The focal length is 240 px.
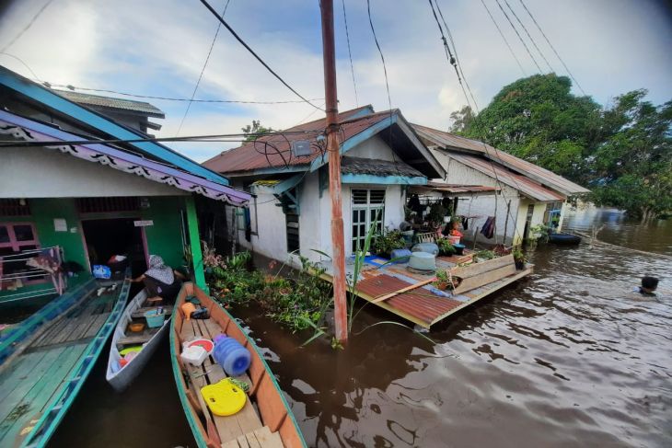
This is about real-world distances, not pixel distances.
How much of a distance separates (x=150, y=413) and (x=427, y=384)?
4331 millimetres

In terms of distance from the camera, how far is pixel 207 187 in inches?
205

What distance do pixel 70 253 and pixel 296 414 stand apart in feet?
23.6

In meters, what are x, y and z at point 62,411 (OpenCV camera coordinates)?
(-3.15, 2.16, 2.81)

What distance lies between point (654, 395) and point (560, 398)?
1598mm

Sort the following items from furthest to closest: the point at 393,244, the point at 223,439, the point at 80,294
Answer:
the point at 393,244 > the point at 80,294 > the point at 223,439

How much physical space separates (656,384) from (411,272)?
15.6 feet

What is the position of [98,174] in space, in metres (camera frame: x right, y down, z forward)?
(-4.57, -0.96, 4.72)

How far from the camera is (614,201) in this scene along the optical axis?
910 inches

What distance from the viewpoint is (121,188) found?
494cm

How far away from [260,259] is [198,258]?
4331 mm

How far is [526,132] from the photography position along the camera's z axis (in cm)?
2559

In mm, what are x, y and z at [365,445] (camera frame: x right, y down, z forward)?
(395, 2930, 3232)

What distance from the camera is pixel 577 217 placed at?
29.7 metres

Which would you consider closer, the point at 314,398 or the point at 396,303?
the point at 314,398

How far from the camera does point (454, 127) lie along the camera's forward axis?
35.1 m

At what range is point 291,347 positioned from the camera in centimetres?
511

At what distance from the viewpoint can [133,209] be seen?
268 inches

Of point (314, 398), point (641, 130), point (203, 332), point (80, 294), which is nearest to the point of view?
point (314, 398)

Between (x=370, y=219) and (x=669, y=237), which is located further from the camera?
(x=669, y=237)

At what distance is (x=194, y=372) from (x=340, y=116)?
9817 mm

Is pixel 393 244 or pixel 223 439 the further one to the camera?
pixel 393 244

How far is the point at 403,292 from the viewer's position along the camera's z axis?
6223 mm
